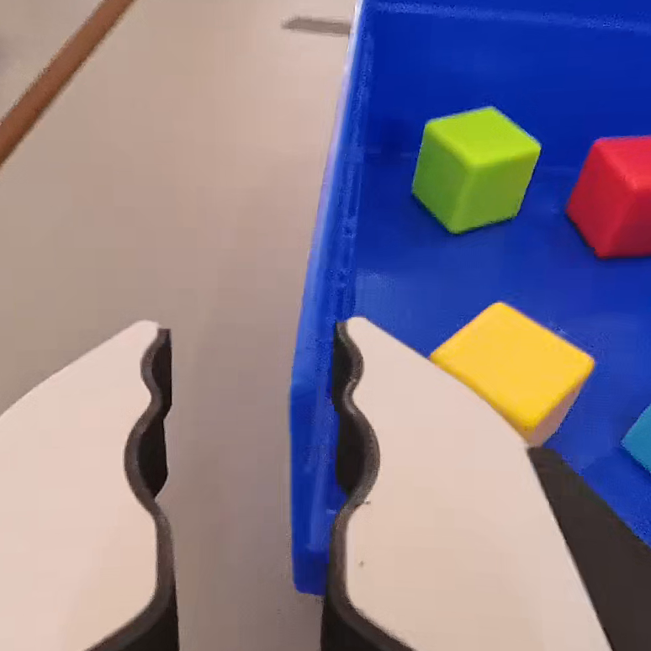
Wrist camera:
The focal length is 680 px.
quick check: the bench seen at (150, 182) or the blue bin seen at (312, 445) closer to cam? the blue bin
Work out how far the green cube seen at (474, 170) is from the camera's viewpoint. approximately 328 mm
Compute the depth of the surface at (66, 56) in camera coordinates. approximately 496 mm
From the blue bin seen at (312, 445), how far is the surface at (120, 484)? approximately 85 mm
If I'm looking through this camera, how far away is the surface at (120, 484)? approximately 83 mm
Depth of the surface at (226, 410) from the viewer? approximately 269 mm
